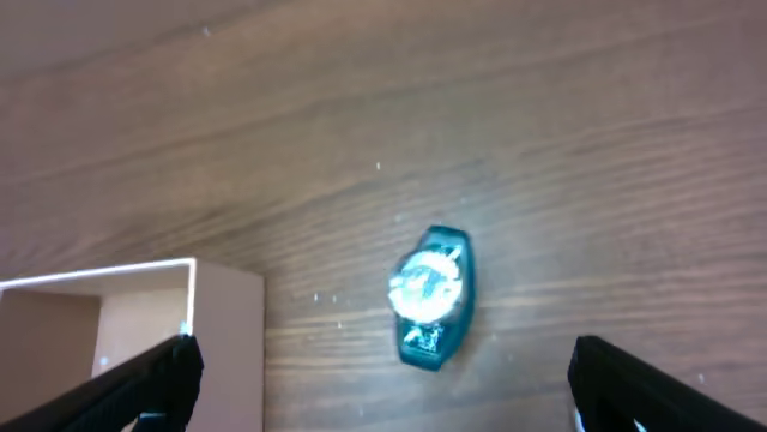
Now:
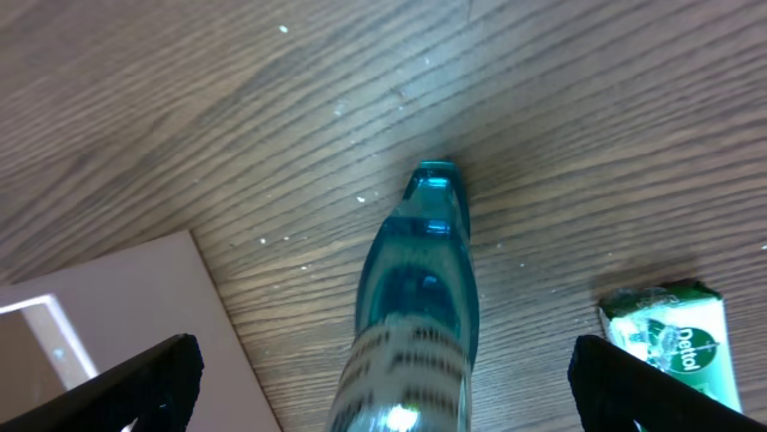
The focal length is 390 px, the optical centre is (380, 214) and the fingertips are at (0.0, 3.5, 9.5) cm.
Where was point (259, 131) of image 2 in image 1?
[342, 220]
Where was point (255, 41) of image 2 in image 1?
[358, 168]
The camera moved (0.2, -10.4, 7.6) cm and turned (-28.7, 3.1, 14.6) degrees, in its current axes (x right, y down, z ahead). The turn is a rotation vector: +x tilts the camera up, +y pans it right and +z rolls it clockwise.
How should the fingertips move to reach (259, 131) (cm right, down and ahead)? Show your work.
Match in image 1: (342, 220)
Lens distortion: small
Corrected for the turn = (342, 220) rotated by (28.7, -3.1, -14.6) degrees = (290, 24)
Disparity in y = 24 − 131 = -107 px
Pixels from centre = 24 − 214 = -190 px
Depth = (focal length × move down − pixels from centre × move ahead) / disparity = (390 × (-10.4) − (-190) × 7.6) / (-107) = (-4056 − (-1444)) / (-107) = -2612 / (-107) = 24.4 cm
Right of the camera = (x − centre x) × depth / focal length = (259 − 380) × 24.4 / 390 = -7.6 cm
Down from the camera = (y − centre y) × depth / focal length = (131 − 214) × 24.4 / 390 = -5.2 cm
From the fingertips = (right, down, depth) − fingertips = (-7.6, -5.2, 24.4) − (0.0, 3.5, 9.5) = (-7.6, -8.7, 14.9) cm
Would the fingertips close on that exact spot? no
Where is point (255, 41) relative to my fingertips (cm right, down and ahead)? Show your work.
Match in image 1: (358, 168)
Lens distortion: small
Corrected for the turn = (358, 168) rotated by (28.7, -3.1, -14.6) degrees = (287, -49)
Disparity in y = -49 − 41 = -90 px
Pixels from centre = -49 − 214 = -263 px
Depth = (focal length × move down − pixels from centre × move ahead) / disparity = (390 × (-10.4) − (-263) × 7.6) / (-90) = (-4056 − (-1998.8)) / (-90) = -2057.2 / (-90) = 22.9 cm
Right of the camera = (x − centre x) × depth / focal length = (255 − 380) × 22.9 / 390 = -7.3 cm
Down from the camera = (y − centre y) × depth / focal length = (41 − 214) × 22.9 / 390 = -10.2 cm
From the fingertips = (right, down, depth) − fingertips = (-7.3, -10.2, 22.9) − (0.0, 3.5, 9.5) = (-7.3, -13.7, 13.4) cm
Would the fingertips close on that exact spot? no
